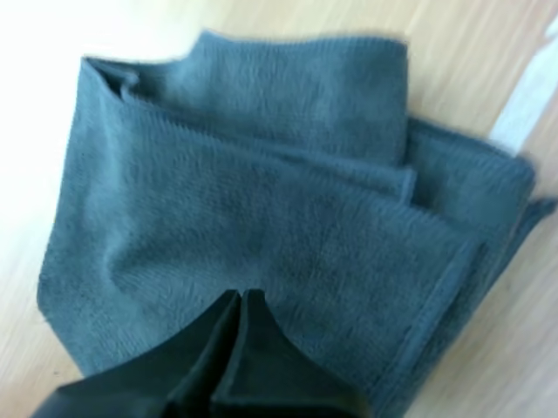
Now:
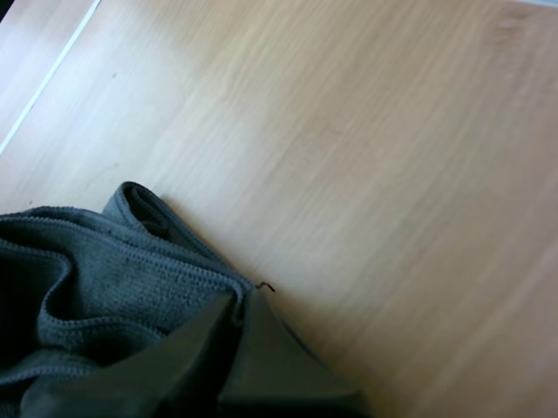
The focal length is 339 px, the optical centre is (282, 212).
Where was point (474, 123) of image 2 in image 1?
out of view
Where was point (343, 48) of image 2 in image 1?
out of view
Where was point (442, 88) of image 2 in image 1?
out of view
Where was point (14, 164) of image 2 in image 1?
out of view
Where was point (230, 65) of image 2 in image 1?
out of view
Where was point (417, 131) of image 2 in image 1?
out of view
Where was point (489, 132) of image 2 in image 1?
out of view
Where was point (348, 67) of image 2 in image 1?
out of view
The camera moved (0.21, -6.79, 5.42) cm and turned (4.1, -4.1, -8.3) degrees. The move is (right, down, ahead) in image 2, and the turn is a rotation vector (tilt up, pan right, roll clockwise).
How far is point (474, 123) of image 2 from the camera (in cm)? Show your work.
Match in image 1: out of view, so can't triangulate
Depth by eye ≈ 11.8 cm
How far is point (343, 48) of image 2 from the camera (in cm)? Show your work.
Match in image 1: out of view, so can't triangulate
Depth by eye ≈ 15.6 cm
